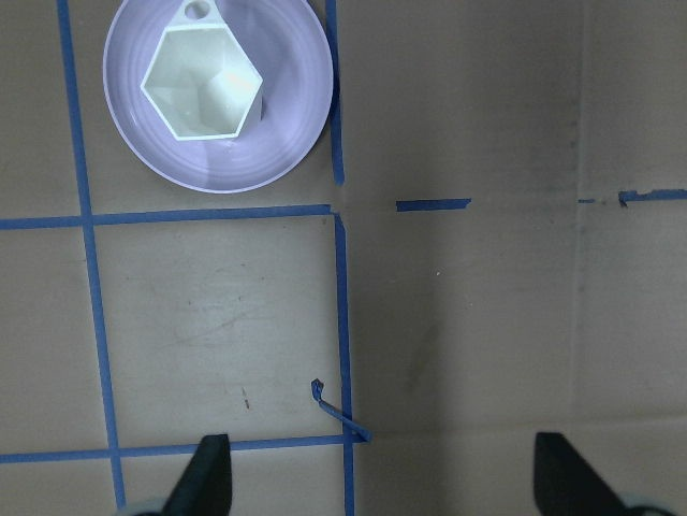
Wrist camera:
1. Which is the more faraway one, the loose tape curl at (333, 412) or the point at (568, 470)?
The loose tape curl at (333, 412)
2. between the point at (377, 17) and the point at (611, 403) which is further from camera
The point at (611, 403)
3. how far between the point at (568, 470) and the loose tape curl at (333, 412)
0.432 m
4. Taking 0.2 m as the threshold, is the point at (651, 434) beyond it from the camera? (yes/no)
Yes
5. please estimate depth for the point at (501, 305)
0.519 m
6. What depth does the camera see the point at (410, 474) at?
0.556 m
